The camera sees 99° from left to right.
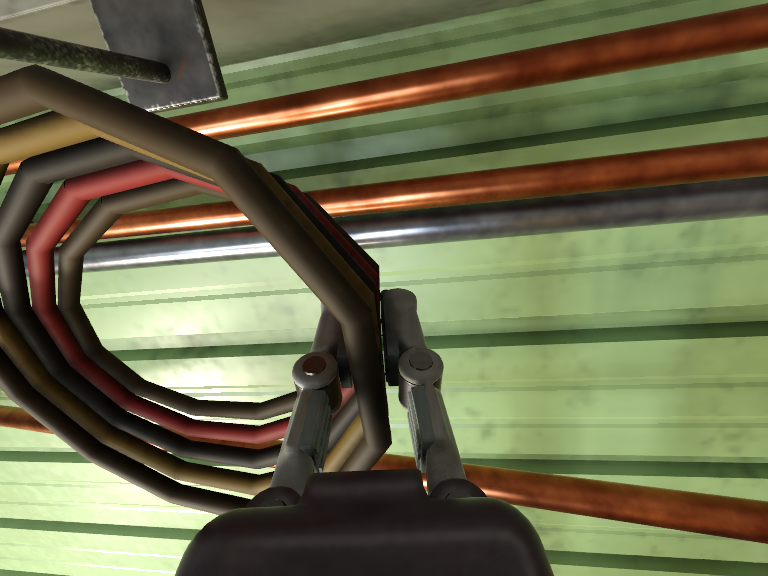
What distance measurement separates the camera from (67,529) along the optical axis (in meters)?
0.92

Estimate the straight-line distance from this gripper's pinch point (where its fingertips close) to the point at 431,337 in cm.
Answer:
43.0

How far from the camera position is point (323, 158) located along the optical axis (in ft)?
1.46

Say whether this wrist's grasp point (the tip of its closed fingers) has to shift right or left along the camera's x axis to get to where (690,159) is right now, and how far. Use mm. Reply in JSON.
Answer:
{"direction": "right", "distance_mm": 246}

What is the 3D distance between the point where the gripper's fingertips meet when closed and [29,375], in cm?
18.2

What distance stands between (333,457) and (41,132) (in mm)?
136

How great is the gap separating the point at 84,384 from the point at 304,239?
18.9 cm

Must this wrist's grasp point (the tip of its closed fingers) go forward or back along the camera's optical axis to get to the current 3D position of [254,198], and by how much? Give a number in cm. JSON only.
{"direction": "back", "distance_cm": 4.6}

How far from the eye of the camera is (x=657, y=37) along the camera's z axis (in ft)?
0.79

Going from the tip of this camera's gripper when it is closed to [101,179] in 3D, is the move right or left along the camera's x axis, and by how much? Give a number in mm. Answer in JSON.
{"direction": "left", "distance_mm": 92}

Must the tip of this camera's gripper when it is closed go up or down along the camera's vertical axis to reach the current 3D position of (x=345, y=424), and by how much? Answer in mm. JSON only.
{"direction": "down", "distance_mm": 39}

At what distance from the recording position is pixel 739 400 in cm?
49.2

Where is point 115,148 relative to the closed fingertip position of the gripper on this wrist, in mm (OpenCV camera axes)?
(-73, -54, -24)

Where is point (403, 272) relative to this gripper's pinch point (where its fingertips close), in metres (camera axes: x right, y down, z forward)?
(0.034, -0.036, 0.358)

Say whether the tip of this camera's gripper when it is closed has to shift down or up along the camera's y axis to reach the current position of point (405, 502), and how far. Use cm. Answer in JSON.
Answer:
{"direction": "down", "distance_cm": 2.3}

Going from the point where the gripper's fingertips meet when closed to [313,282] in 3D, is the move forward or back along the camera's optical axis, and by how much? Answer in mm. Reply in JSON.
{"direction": "back", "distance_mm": 41}

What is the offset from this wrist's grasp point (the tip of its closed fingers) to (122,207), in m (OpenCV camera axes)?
(-0.096, -0.045, 0.008)

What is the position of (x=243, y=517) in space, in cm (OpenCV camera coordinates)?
(-2.3, 3.7, 5.3)

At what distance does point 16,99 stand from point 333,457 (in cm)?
13.8

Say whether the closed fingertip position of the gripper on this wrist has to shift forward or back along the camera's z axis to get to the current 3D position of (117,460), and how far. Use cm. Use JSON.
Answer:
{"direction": "forward", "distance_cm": 5.4}
